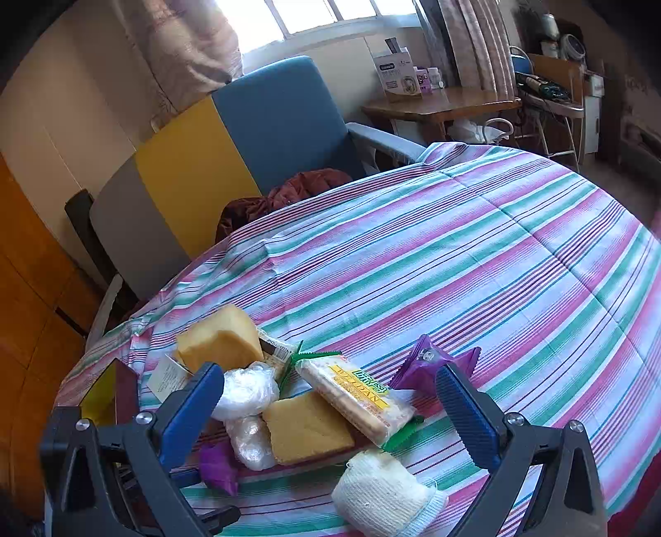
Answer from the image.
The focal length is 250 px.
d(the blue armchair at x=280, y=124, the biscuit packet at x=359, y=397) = 86.2 cm.
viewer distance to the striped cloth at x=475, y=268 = 25.0 cm.
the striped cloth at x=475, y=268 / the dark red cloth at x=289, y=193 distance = 43.6 cm.
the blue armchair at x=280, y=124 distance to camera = 72.2 cm.
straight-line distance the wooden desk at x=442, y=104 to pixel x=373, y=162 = 44.5 cm.
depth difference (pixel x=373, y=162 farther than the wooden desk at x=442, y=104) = 39.8 cm.
